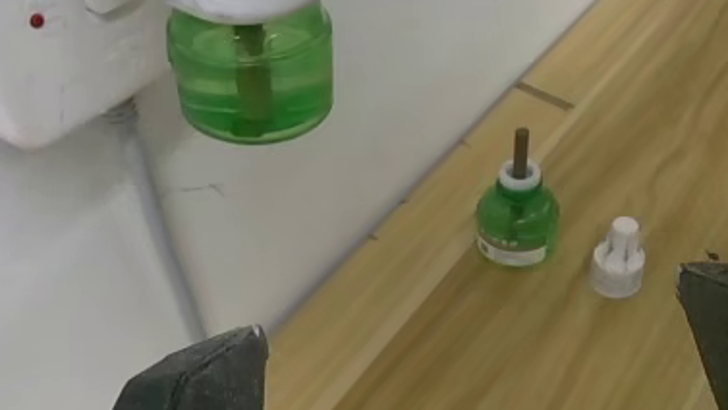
Before I do anything, I need to know how wide the small white cap is. In inches, please. Tell me briefly.
Answer:
Approximately 1.1 inches.
How much distance separates the camera from the small white cap in inches? Tell me briefly.
Answer:
16.1 inches.
What length does the small white cap have in inches? Tell me briefly.
Answer:
It comes to about 1.7 inches.
